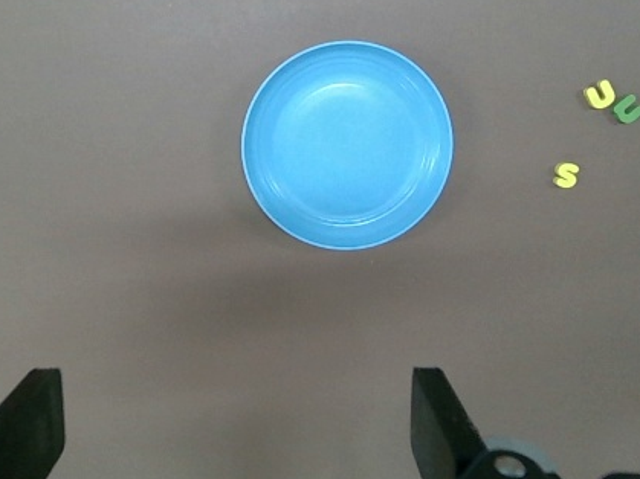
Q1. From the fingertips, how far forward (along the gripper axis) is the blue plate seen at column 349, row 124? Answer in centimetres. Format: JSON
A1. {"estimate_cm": 41.1}

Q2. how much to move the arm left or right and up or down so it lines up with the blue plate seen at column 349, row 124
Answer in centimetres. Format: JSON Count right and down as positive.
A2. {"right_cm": 7.9, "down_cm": -5.9}

